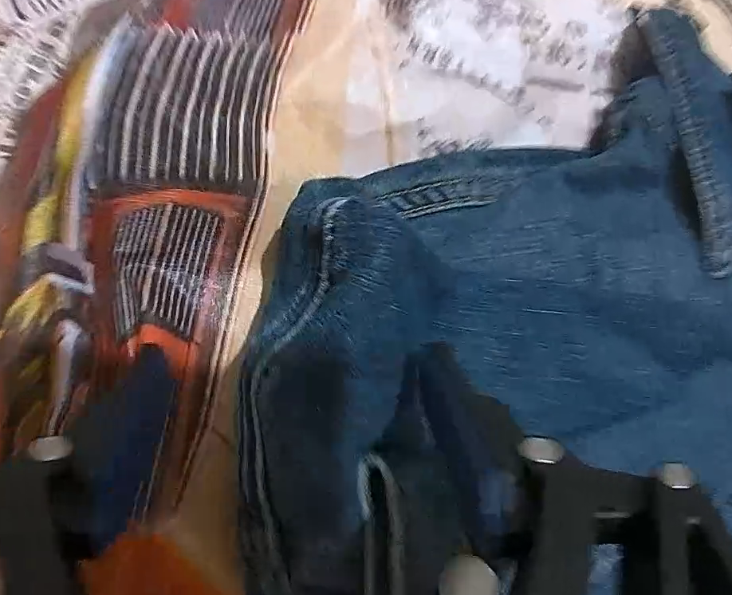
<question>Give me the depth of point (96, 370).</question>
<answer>The z-distance from the camera to point (96, 370) is 13.2 centimeters.</answer>
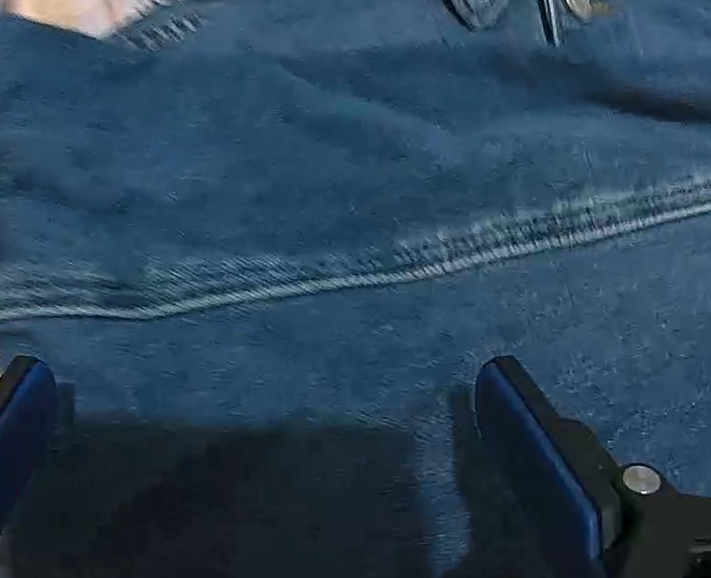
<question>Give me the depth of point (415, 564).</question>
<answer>The z-distance from the camera to point (415, 564) is 13.3 centimeters.</answer>
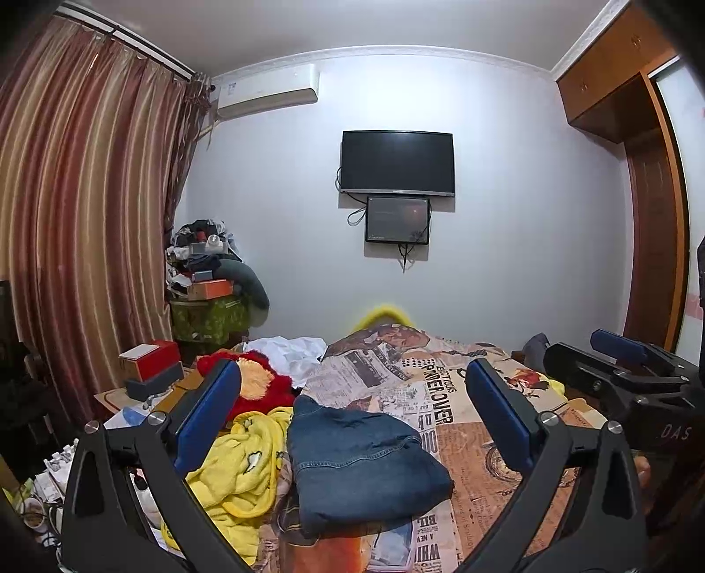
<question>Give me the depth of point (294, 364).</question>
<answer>The z-distance from the camera to point (294, 364) is 89.6 centimeters.</answer>
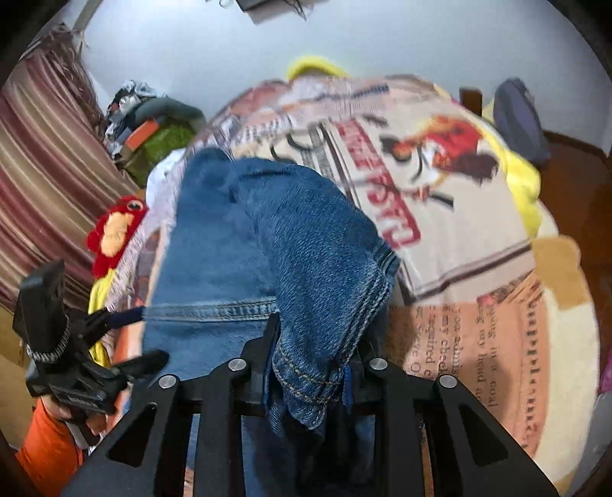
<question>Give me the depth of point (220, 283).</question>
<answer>The z-distance from the camera to point (220, 283) is 15.7 centimeters.</answer>
